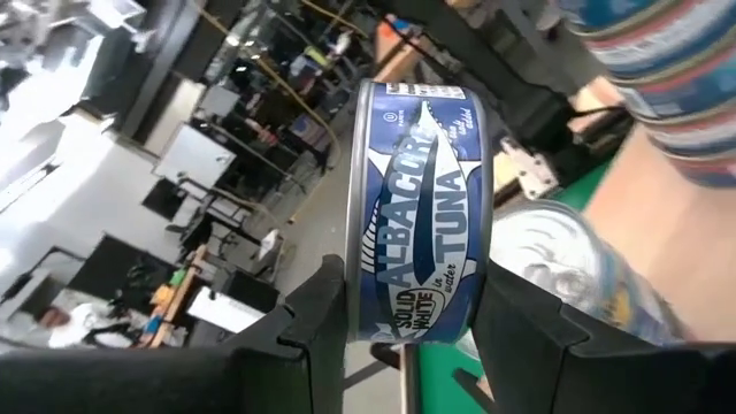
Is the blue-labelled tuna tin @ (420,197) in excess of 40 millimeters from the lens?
yes
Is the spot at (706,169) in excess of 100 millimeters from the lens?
yes
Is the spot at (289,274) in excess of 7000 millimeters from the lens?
no
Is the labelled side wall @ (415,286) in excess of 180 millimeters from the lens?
no
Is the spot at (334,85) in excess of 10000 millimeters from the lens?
no
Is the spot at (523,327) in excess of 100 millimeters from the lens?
no
